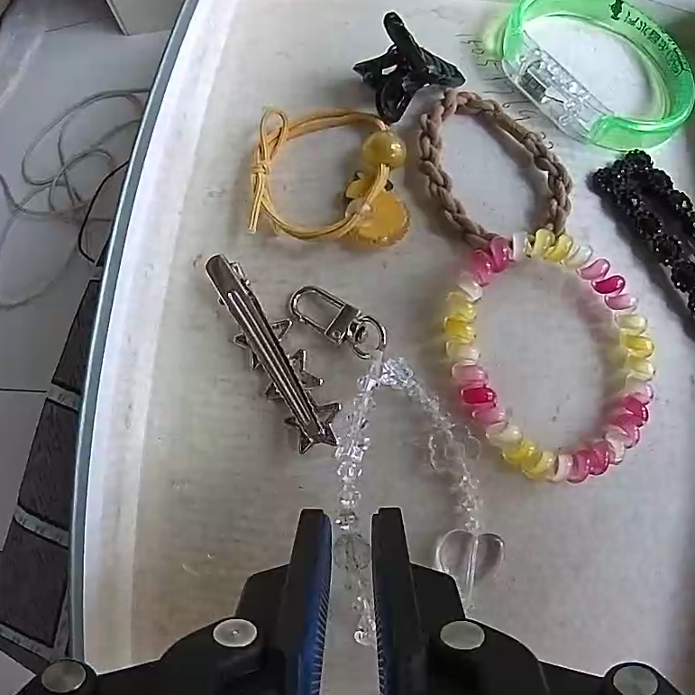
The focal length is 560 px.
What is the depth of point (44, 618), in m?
0.16
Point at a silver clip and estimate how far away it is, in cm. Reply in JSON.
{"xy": [350, 326], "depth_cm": 16.4}
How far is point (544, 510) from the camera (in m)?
0.16
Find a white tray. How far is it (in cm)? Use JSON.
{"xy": [681, 562], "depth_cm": 15.2}
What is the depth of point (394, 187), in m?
0.17
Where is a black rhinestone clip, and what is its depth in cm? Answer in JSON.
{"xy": [405, 70], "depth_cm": 16.1}
